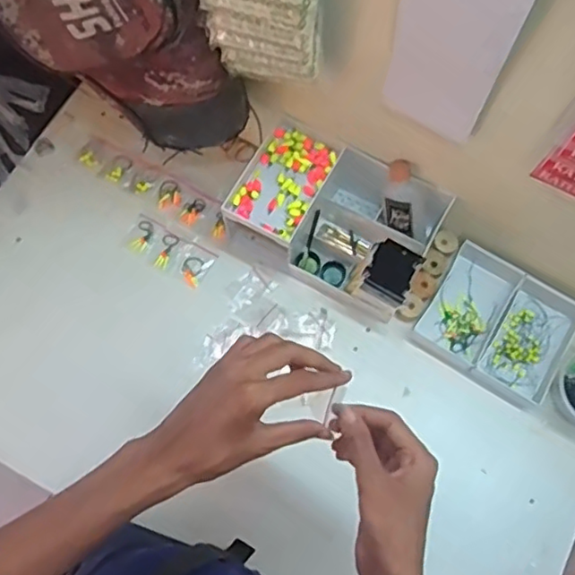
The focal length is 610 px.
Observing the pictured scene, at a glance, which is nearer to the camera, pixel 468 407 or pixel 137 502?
pixel 137 502

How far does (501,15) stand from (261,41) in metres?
0.207

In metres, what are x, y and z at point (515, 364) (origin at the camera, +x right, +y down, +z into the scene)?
(0.276, 0.093, 0.734)

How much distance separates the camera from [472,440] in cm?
71.2

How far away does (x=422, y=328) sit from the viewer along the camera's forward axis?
2.431 ft

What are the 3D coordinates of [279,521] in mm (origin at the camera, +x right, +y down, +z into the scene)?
(-9, 297, 770)

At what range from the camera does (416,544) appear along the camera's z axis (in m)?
0.440

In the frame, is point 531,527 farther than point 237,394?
Yes

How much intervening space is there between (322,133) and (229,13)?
0.244 meters

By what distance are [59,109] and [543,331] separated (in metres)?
0.695

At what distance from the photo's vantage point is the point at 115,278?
30.47 inches

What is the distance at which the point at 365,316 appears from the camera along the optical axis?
75.0cm

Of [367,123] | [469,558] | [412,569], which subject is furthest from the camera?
[367,123]

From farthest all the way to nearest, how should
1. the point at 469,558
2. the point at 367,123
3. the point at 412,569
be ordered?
1. the point at 367,123
2. the point at 469,558
3. the point at 412,569

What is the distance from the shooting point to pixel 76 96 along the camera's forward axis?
2.782 ft

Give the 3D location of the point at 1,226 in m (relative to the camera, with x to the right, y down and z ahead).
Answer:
(-0.364, -0.078, 0.788)

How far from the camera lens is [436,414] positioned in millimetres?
721

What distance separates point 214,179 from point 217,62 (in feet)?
0.776

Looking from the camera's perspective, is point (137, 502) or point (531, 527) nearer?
point (137, 502)

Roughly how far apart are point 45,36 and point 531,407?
24.77 inches

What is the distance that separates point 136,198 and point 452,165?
40.5 cm

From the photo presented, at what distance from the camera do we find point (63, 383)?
0.746 metres

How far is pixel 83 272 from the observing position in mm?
775
